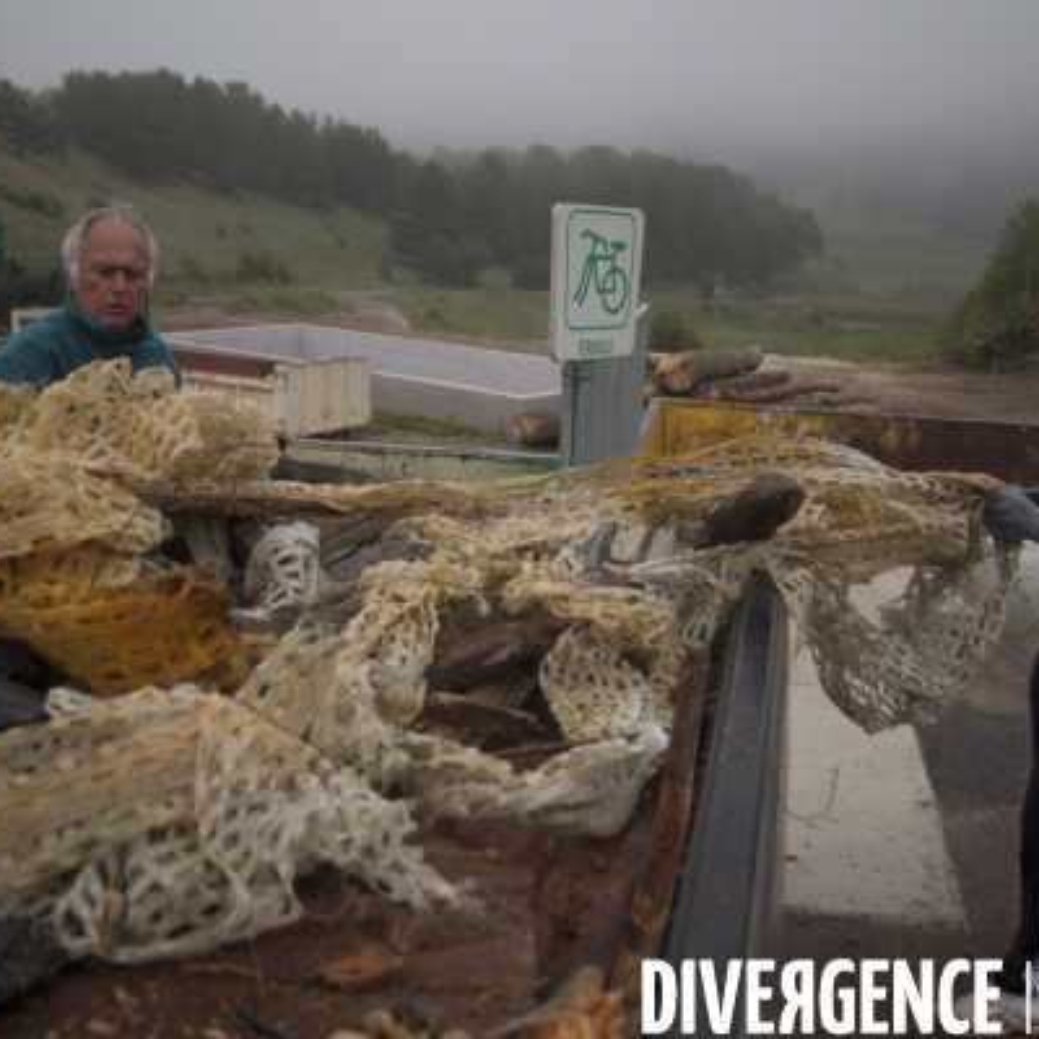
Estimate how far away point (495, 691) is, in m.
2.34
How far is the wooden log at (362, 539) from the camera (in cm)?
278.5
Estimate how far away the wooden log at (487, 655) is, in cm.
236.7
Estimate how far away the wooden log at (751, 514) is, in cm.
272.7
